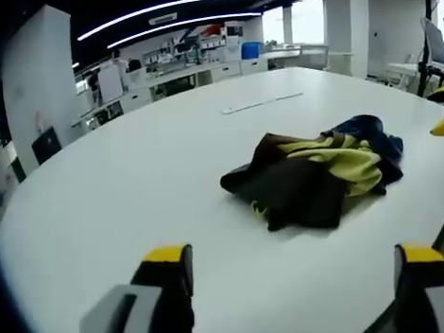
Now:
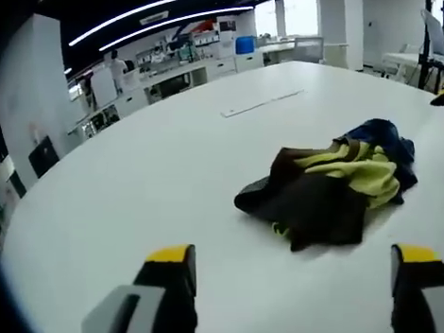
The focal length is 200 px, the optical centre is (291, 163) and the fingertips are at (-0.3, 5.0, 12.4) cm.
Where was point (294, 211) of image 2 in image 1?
[273, 192]
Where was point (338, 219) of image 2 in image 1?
[316, 202]
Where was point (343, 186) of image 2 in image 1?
[323, 171]
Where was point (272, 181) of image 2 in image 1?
[255, 163]
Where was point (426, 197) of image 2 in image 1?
[412, 191]
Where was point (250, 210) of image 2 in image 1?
[234, 190]
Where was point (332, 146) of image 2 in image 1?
[318, 138]
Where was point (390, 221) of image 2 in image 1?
[371, 210]
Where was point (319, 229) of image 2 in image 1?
[297, 210]
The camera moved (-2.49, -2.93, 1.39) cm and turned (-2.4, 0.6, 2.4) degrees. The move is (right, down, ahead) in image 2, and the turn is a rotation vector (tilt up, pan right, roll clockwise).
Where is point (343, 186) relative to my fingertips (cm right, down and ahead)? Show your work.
Same point in image 1: (323, 171)
Lens distortion: small
Corrected for the turn = (323, 171) rotated by (2.4, -0.6, -2.4) degrees = (321, 161)
Disparity in y = 161 - 186 = -25 px
Pixels from centre = 161 - 163 = -2 px
Depth = (focal length · move down - pixels from centre · move ahead) / disparity = (200 · (-2.93) - (-2) · 1.39) / (-25) = (-586 - (-2.78)) / (-25) = -583.22 / (-25) = 23.3 cm
Right of the camera ≈ 6.2 cm
Down from the camera ≈ 2.8 cm
Offset = (right, down, depth) - fingertips = (6.2, 2.8, 23.3) - (-0.3, 5.0, 12.4) = (6.5, -2.2, 10.9) cm
If I closed now, would that point be between the fingertips? no
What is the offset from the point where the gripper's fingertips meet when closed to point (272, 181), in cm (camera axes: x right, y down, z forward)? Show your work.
Same point in image 1: (255, 163)
Lens distortion: small
Corrected for the turn = (255, 163) rotated by (2.4, -0.6, -2.4) degrees = (253, 156)
Disparity in y = 156 - 181 = -25 px
Pixels from centre = 156 - 163 = -7 px
Depth = (focal length · move down - pixels from centre · move ahead) / disparity = (200 · (-2.93) - (-7) · 1.39) / (-25) = (-586 - (-9.73)) / (-25) = -576.27 / (-25) = 23.1 cm
Right of the camera = (x - centre x) · depth / focal length = (272 - 291) · 23.1 / 200 = -2.2 cm
Down from the camera = (y - centre y) · depth / focal length = (181 - 163) · 23.1 / 200 = 2.1 cm
Offset = (right, down, depth) - fingertips = (-2.2, 2.1, 23.1) - (-0.3, 5.0, 12.4) = (-1.9, -2.9, 10.7) cm
If I closed now, would that point be between the fingertips? no
